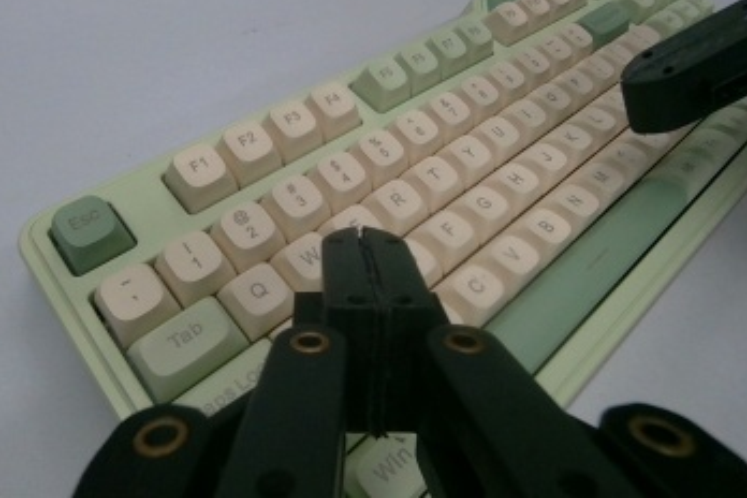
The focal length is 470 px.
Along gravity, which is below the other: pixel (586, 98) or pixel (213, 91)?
pixel (213, 91)

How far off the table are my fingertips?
5.1 cm

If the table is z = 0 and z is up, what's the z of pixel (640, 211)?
2.7 cm

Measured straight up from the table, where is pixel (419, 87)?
3.1 cm

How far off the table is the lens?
14.7 cm

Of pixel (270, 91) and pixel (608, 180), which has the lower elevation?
pixel (270, 91)

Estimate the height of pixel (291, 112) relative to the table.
3.9 cm

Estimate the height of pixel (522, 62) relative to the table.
3.4 cm

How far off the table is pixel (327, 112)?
3.7 cm

